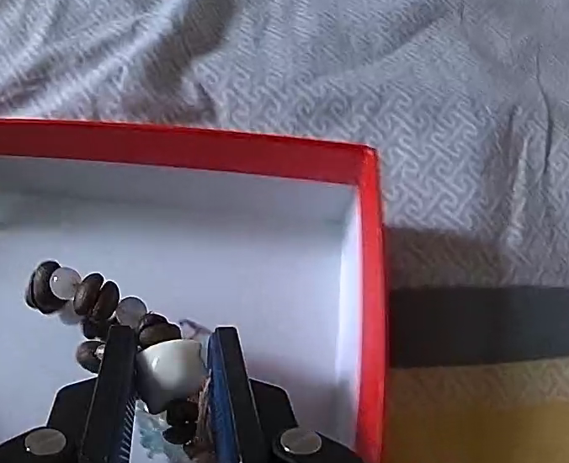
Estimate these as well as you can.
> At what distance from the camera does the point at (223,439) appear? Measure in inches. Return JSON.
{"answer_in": 3.4}
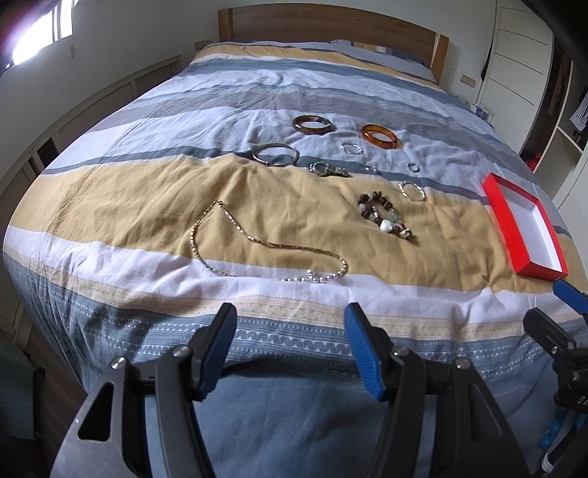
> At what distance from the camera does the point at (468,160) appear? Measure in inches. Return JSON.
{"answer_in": 14.3}
